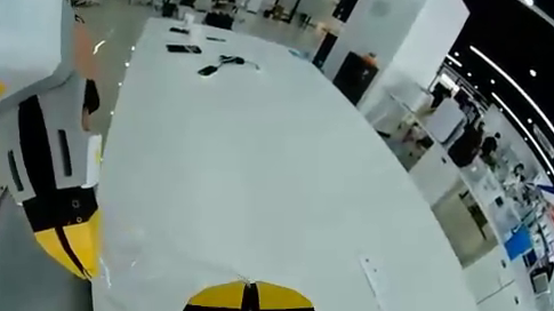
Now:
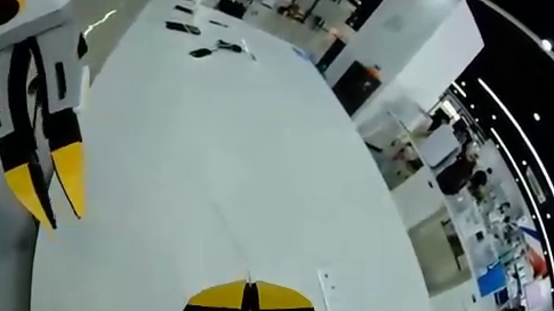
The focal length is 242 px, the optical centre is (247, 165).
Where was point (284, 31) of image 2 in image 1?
[273, 34]
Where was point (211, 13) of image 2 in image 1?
[205, 29]
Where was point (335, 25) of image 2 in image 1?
[321, 19]
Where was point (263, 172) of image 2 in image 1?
[292, 175]
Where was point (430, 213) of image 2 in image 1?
[447, 188]
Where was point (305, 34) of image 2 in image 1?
[294, 33]
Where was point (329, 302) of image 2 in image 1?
[375, 283]
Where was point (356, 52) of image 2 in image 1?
[349, 42]
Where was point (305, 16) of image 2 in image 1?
[291, 16]
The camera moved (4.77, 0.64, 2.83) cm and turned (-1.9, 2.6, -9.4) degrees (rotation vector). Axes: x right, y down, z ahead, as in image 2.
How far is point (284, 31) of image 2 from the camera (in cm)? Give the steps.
Same point in image 1: (273, 34)
Lens distortion: too large to triangulate
Depth ≈ 514.1 cm
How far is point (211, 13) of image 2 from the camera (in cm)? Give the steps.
Same point in image 1: (205, 29)
Lens distortion: too large to triangulate
Depth ≈ 131.4 cm
